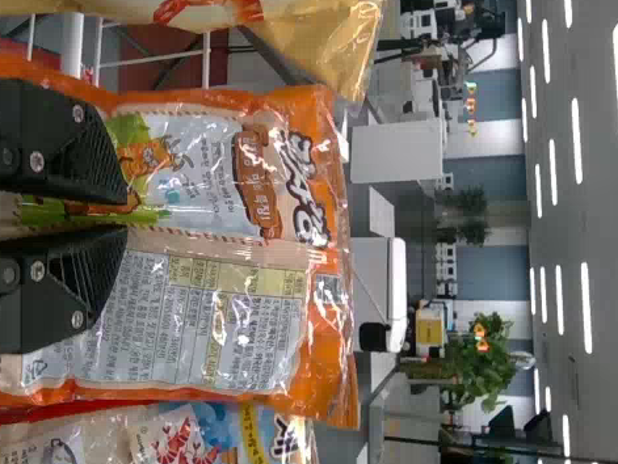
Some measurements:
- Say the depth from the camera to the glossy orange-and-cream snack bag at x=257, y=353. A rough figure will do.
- ~20 cm
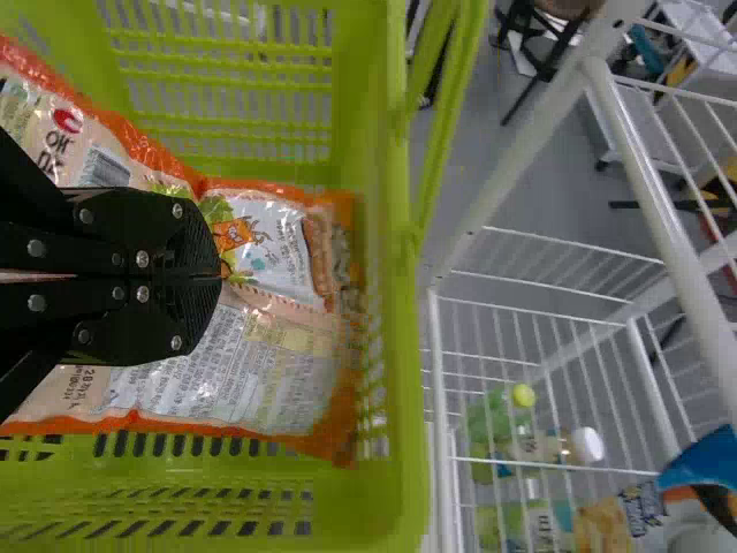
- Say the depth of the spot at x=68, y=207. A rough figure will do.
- ~11 cm
